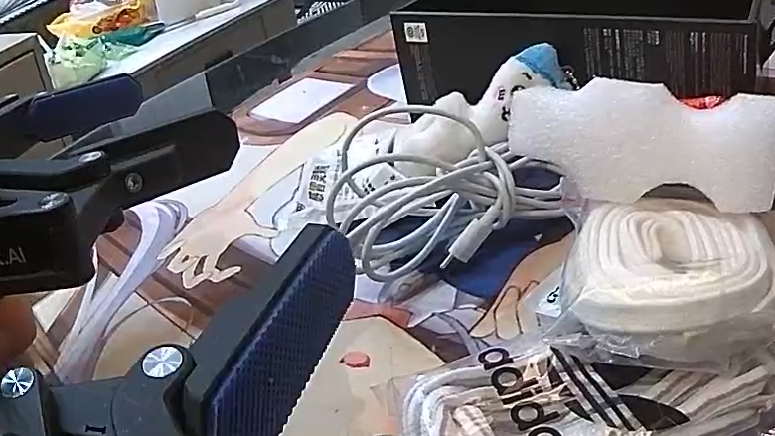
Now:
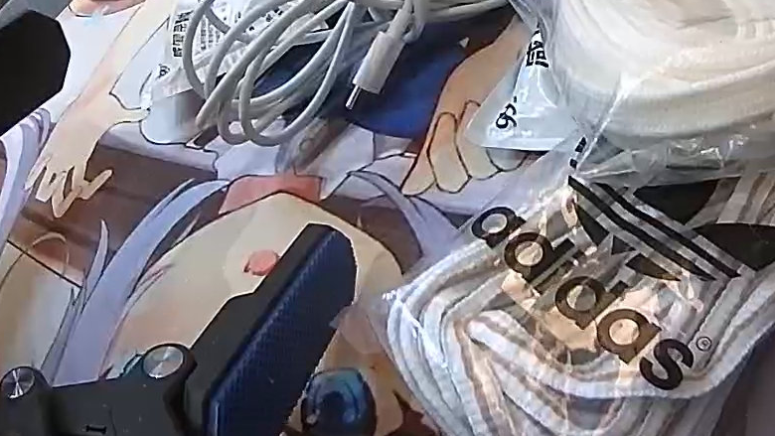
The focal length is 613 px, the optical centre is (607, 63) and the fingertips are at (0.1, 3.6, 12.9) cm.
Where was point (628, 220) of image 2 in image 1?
[580, 380]
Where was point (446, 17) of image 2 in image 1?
[527, 216]
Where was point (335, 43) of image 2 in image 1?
[440, 220]
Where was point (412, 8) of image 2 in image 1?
[501, 206]
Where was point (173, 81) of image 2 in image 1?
[307, 217]
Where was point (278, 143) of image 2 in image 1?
[384, 281]
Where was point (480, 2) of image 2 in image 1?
[554, 209]
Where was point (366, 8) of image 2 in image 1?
[467, 199]
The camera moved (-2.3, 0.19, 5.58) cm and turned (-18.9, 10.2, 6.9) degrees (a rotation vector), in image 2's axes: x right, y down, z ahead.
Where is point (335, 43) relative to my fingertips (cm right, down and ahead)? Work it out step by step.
In image 1: (440, 220)
Lens distortion: too large to triangulate
Depth ≈ 16.3 cm
Right of the camera ≈ -7.8 cm
Down from the camera ≈ -0.6 cm
Offset = (right, down, depth) - fingertips = (-7.8, -0.6, 16.3) - (0.1, 3.6, 12.9) = (-7.9, -4.2, 3.4) cm
Between the fingers? no
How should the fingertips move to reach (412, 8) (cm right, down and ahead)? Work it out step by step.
In image 1: (501, 206)
Lens distortion: too large to triangulate
Depth ≈ 16.3 cm
Right of the camera ≈ -5.4 cm
Down from the camera ≈ -1.5 cm
Offset = (right, down, depth) - fingertips = (-5.4, -1.5, 16.3) - (0.1, 3.6, 12.9) = (-5.5, -5.1, 3.4) cm
Between the fingers? no
